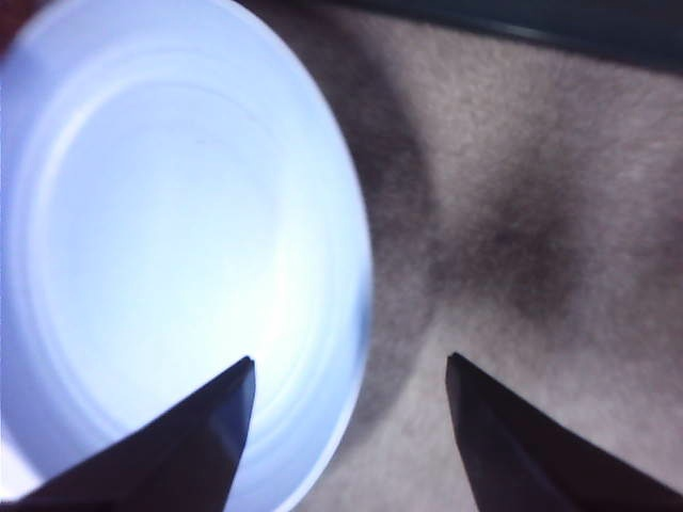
What distance is the tabletop at (534, 257) from the camera at, in m?
0.139 m
Which has the lower depth value, the plate at (161, 245) or pixel (466, 430)?
pixel (466, 430)
How far into the scene is pixel (534, 112), counting from the camera, in m?
0.137 m
If I'm looking through this camera, how far away is pixel (397, 241), in m?
0.156 m
how far is the plate at (161, 245) from the tabletop at (534, 257) in real life
Report lengths in m.
0.140 m
Which lies at the greater depth: pixel (383, 436) or pixel (82, 249)?
pixel (82, 249)
Distance of pixel (41, 464) from the lens, in m?
0.190 m
